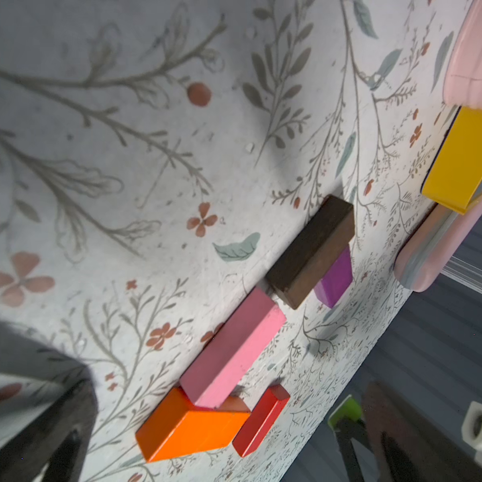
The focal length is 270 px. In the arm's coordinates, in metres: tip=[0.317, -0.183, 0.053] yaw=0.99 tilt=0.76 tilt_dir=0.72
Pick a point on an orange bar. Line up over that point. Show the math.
Orange bar: at (182, 429)
Where the gripper would land: (175, 326)
Gap right in the image ≈ -0.013 m (measured parallel to the ground, though from here the point appears right of the landing spot)
Gap up in the image ≈ -0.049 m
Image right, in the arm's axes = (cos(yaw), sin(yaw)) = (cos(0.99), sin(0.99)) = (0.549, 0.836)
Image up, in the arm's axes = (-sin(yaw), cos(yaw)) = (-0.836, 0.549)
Move = gap right * image right + gap up * image up = -0.013 * (0.549, 0.836) + (-0.049) * (-0.836, 0.549) = (0.034, -0.038) m
Target = tip + move = (0.317, -0.183) + (0.034, -0.038) = (0.351, -0.221) m
Length of the move = sqrt(0.034^2 + (-0.038)^2) = 0.051 m
Lined up to begin with (within 0.02 m)? 0.051 >= 0.02, so no
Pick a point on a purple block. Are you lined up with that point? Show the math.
Purple block: at (335, 282)
Where the gripper would land: (175, 326)
Gap right in the image ≈ 0.112 m
Gap up in the image ≈ -0.038 m (measured parallel to the ground, though from here the point appears above the landing spot)
Image right, in the arm's axes = (cos(yaw), sin(yaw)) = (cos(0.99), sin(0.99)) = (0.549, 0.836)
Image up, in the arm's axes = (-sin(yaw), cos(yaw)) = (-0.836, 0.549)
Move = gap right * image right + gap up * image up = 0.112 * (0.549, 0.836) + (-0.038) * (-0.836, 0.549) = (0.093, 0.073) m
Target = tip + move = (0.317, -0.183) + (0.093, 0.073) = (0.410, -0.110) m
Length of the move = sqrt(0.093^2 + 0.073^2) = 0.118 m
Lined up (within 0.02 m)? 0.118 >= 0.02, so no
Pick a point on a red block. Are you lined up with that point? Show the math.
Red block: at (274, 400)
Where the gripper would land: (175, 326)
Gap right in the image ≈ 0.071 m
Gap up in the image ≈ -0.153 m
Image right, in the arm's axes = (cos(yaw), sin(yaw)) = (cos(0.99), sin(0.99)) = (0.549, 0.836)
Image up, in the arm's axes = (-sin(yaw), cos(yaw)) = (-0.836, 0.549)
Move = gap right * image right + gap up * image up = 0.071 * (0.549, 0.836) + (-0.153) * (-0.836, 0.549) = (0.167, -0.025) m
Target = tip + move = (0.317, -0.183) + (0.167, -0.025) = (0.484, -0.208) m
Length of the move = sqrt(0.167^2 + (-0.025)^2) = 0.169 m
Lined up (within 0.02 m)? 0.169 >= 0.02, so no
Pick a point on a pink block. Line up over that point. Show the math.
Pink block: at (209, 380)
Where the gripper would land: (175, 326)
Gap right in the image ≈ 0.006 m
Gap up in the image ≈ -0.032 m
Image right, in the arm's axes = (cos(yaw), sin(yaw)) = (cos(0.99), sin(0.99)) = (0.549, 0.836)
Image up, in the arm's axes = (-sin(yaw), cos(yaw)) = (-0.836, 0.549)
Move = gap right * image right + gap up * image up = 0.006 * (0.549, 0.836) + (-0.032) * (-0.836, 0.549) = (0.030, -0.013) m
Target = tip + move = (0.317, -0.183) + (0.030, -0.013) = (0.347, -0.196) m
Length of the move = sqrt(0.030^2 + (-0.013)^2) = 0.033 m
Lined up to begin with (within 0.02 m)? 0.033 >= 0.02, so no
